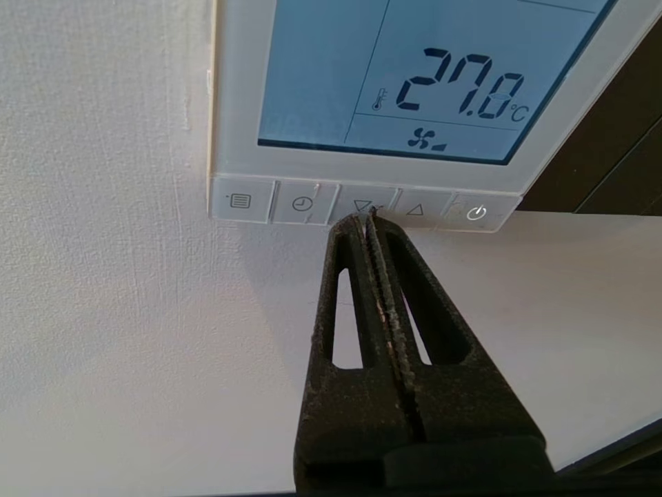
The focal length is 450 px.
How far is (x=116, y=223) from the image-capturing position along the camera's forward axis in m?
0.121

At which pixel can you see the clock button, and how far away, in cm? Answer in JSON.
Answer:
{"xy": [301, 203], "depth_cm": 11.1}

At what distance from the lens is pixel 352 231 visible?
0.375 ft

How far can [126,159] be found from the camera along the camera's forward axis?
10.8 cm

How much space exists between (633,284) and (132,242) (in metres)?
0.210

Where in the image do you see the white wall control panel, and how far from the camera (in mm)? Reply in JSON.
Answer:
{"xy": [242, 96], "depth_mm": 87}

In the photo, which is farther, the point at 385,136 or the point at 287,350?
the point at 287,350

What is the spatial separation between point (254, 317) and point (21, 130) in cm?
9.9

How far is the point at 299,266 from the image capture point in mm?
151

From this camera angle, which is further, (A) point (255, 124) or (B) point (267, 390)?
(B) point (267, 390)

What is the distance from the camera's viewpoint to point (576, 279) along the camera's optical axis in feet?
0.631

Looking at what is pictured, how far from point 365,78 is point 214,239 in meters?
0.069

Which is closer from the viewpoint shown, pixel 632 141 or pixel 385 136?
pixel 385 136

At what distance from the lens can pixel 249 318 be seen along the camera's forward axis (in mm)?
168

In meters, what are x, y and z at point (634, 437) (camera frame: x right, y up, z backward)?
(0.285, -0.178, -0.435)

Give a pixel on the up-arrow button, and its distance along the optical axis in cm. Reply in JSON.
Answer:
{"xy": [414, 208], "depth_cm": 11.9}

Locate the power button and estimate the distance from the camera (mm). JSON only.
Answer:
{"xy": [476, 213], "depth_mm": 124}

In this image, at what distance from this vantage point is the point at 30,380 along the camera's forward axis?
16.7 centimetres

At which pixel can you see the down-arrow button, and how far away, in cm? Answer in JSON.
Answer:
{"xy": [357, 205], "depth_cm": 11.5}

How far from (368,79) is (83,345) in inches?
5.50

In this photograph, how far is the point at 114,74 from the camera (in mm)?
93

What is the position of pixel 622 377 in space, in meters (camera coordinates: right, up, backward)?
(0.191, -0.085, -0.303)
